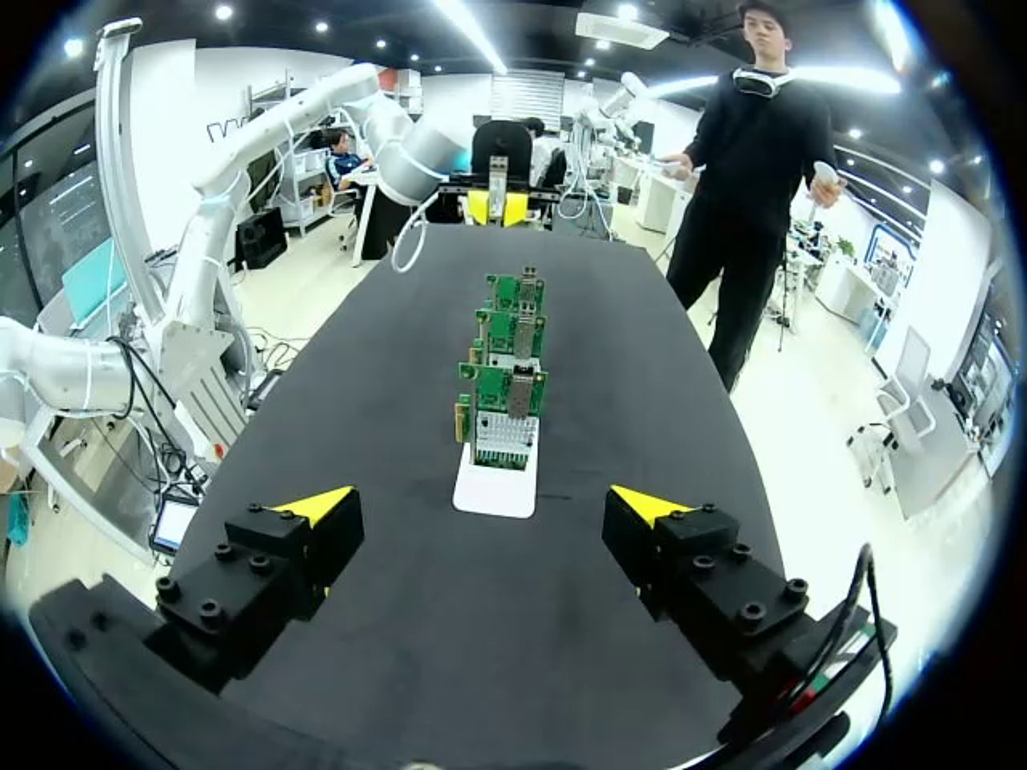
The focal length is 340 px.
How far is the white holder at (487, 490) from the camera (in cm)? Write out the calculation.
Physical size ≈ 8.0 cm
Edges: (457, 472), (536, 476)
Size in pixels = √((536 − 457)² + (476 − 472)²) = 79 px
Depth = focal length × physical size / size in pixels = 340 × 8.0 / 79 = 34.4 cm
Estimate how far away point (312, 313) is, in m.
2.009
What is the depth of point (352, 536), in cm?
9.4
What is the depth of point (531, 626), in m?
0.226
